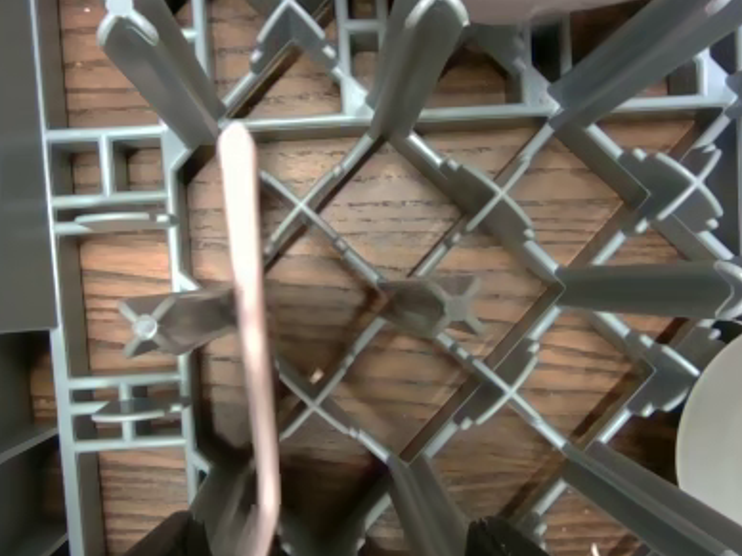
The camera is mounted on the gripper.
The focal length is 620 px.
- Which direction, left or right, in the image should the lattice near column 568, row 289 be carried to place it onto the fork handle near column 245, row 272?
- left
- To close the gap between the lattice near column 568, row 289 and the fork handle near column 245, row 272 by moving only the lattice near column 568, row 289, which way should the arm slide it in the image, right or left?
- left
